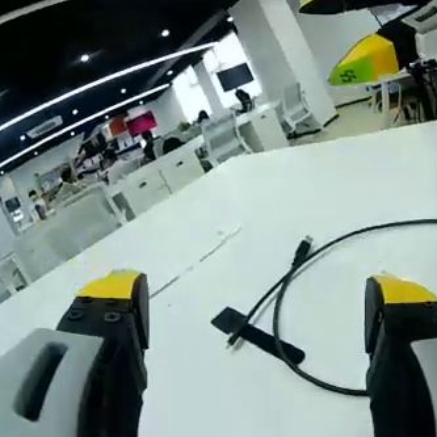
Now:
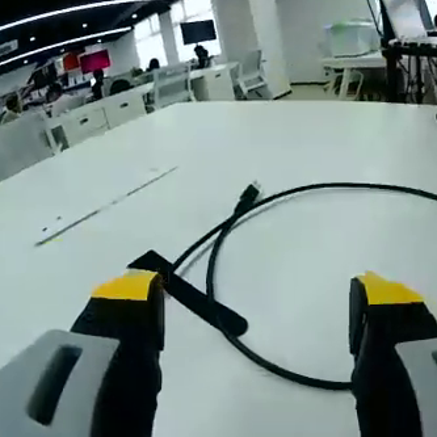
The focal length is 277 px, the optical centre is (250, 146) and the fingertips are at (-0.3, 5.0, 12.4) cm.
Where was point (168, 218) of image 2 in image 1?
[240, 277]
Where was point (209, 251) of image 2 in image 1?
[274, 301]
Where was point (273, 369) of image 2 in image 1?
[324, 386]
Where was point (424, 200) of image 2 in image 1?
out of view
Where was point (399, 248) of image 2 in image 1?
out of view
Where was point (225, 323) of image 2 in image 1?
[288, 356]
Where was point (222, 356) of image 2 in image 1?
[286, 383]
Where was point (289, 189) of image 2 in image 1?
[337, 238]
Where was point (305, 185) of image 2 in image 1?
[350, 232]
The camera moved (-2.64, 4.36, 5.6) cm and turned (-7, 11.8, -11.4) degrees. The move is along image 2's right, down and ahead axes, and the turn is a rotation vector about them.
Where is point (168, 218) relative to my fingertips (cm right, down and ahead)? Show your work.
Same point in image 1: (240, 277)
Lens distortion: too large to triangulate
Depth ≈ 33.6 cm
Right of the camera ≈ -10.5 cm
Down from the camera ≈ 9.3 cm
Offset = (right, down, depth) - fingertips = (-10.5, 9.3, 33.6) - (-0.3, 5.0, 12.4) = (-10.2, 4.3, 21.2) cm
Between the fingers? no
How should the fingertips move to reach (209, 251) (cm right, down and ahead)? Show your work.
Same point in image 1: (274, 301)
Lens distortion: too large to triangulate
Depth ≈ 26.5 cm
Right of the camera ≈ -4.2 cm
Down from the camera ≈ 10.7 cm
Offset = (right, down, depth) - fingertips = (-4.2, 10.7, 26.5) - (-0.3, 5.0, 12.4) = (-3.9, 5.7, 14.1) cm
Between the fingers? no
